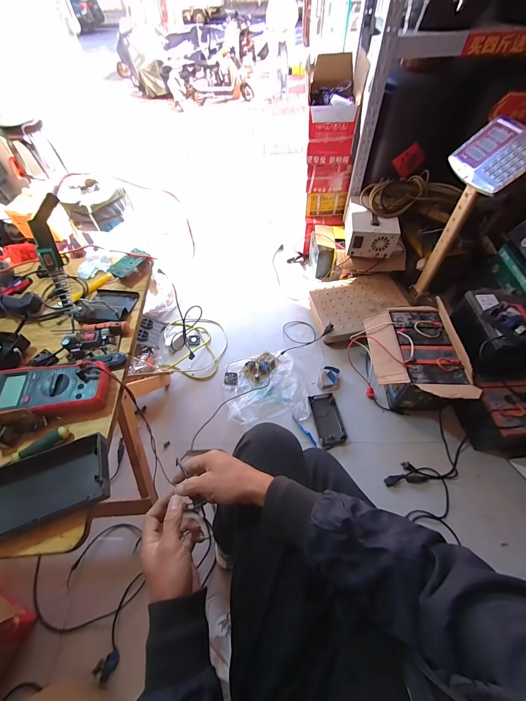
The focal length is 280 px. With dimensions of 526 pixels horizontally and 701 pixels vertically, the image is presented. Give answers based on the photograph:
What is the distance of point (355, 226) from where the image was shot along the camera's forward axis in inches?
45.21

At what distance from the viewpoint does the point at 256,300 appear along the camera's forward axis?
1.371m

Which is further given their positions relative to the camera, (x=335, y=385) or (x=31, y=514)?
(x=335, y=385)

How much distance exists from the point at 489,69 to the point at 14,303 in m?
1.605

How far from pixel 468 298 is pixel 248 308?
86.4cm

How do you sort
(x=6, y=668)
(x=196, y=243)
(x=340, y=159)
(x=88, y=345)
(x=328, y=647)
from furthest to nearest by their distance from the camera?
(x=196, y=243)
(x=340, y=159)
(x=6, y=668)
(x=88, y=345)
(x=328, y=647)

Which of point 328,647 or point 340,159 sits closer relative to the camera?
point 328,647

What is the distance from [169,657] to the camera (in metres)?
0.301

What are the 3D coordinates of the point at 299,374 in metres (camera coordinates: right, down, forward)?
(0.148, 0.096, 1.118)

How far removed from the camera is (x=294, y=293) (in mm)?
1355

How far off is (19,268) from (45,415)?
0.498 meters

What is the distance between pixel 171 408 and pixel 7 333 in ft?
1.915

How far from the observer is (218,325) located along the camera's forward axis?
1281 mm

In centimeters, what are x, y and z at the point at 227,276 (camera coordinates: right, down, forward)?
(-19.5, -40.6, 152.9)

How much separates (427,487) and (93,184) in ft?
5.763

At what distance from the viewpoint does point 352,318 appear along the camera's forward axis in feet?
3.837

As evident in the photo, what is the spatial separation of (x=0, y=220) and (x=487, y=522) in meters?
2.427

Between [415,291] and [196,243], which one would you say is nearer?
[415,291]

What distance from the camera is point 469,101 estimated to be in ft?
3.380

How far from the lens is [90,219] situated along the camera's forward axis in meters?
1.225

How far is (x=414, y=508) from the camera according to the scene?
855 millimetres

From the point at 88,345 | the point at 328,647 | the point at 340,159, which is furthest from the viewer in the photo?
the point at 340,159

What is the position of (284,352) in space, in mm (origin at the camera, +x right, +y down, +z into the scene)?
(89, 8, 1162)
